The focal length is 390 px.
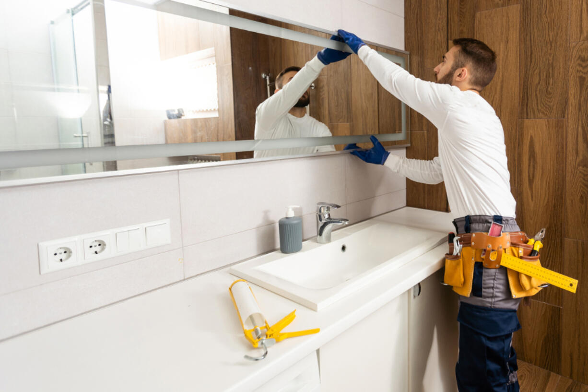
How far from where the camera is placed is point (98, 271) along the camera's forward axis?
103 cm

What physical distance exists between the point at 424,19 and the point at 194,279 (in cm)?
181

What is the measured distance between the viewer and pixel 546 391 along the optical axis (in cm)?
183

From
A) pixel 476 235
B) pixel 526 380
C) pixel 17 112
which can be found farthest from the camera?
pixel 526 380

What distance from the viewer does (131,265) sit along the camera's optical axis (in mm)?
1095

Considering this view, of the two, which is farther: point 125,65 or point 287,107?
point 287,107

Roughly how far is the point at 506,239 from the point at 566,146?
2.60 feet

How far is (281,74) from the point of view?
1.45 metres

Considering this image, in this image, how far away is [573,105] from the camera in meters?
1.74

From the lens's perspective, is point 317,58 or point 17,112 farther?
point 317,58

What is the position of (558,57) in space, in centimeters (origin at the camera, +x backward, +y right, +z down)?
(-175, 120, -63)

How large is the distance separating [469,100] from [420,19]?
936 mm

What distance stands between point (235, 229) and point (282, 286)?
332 millimetres

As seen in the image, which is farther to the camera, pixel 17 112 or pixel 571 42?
pixel 571 42

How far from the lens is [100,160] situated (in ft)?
3.30

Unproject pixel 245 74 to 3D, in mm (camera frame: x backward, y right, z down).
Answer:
(-1312, -165, -413)

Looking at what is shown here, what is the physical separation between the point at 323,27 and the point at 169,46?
2.56 feet

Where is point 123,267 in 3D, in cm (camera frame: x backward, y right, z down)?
(-108, -48, 20)

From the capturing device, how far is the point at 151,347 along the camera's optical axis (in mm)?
848

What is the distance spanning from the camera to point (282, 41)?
1.44 meters

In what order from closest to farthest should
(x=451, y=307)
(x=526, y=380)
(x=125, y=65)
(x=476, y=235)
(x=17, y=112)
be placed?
(x=17, y=112)
(x=125, y=65)
(x=476, y=235)
(x=451, y=307)
(x=526, y=380)

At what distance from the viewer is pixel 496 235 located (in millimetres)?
1328

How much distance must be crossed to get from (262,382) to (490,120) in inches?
47.9
